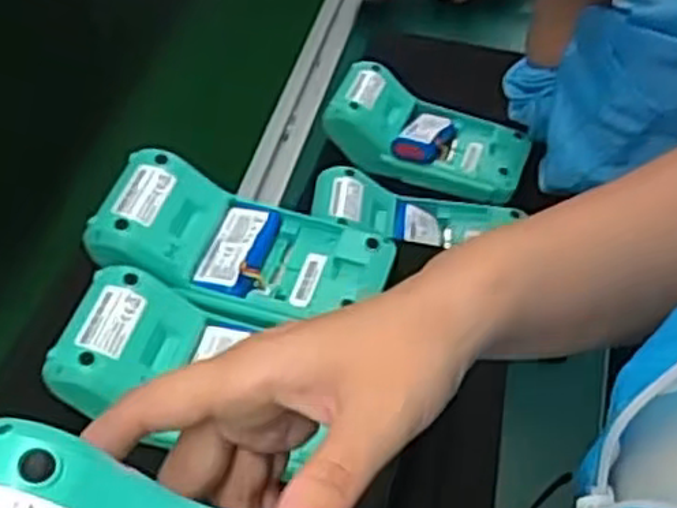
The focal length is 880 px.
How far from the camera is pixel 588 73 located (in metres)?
0.63

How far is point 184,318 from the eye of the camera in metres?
0.51

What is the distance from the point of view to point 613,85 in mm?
604

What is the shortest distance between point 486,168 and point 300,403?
502 millimetres

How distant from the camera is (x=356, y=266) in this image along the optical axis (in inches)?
20.84

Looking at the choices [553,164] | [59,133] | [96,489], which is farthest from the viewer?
[59,133]

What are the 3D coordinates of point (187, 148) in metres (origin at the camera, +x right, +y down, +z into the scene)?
(-0.209, -0.148, 1.244)

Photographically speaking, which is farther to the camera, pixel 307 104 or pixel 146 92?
pixel 146 92

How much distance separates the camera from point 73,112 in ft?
3.88

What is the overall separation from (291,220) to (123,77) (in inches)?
29.49

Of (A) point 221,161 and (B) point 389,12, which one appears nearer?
(B) point 389,12

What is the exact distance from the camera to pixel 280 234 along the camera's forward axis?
1.841ft

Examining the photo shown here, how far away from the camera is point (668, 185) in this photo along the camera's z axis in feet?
1.19

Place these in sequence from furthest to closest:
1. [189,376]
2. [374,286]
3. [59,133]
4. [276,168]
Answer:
[59,133] → [276,168] → [374,286] → [189,376]

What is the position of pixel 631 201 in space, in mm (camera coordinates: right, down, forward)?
(120, -22, 354)

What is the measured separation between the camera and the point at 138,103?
4.028ft

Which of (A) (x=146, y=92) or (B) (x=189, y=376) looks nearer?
(B) (x=189, y=376)

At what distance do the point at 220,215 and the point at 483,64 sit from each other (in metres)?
0.44

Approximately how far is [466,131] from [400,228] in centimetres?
12.7

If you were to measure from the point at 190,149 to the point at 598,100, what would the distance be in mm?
740

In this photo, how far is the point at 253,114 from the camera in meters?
1.25

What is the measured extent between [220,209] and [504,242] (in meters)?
0.27

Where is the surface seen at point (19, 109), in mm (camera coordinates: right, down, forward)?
(-397, -181, 1127)
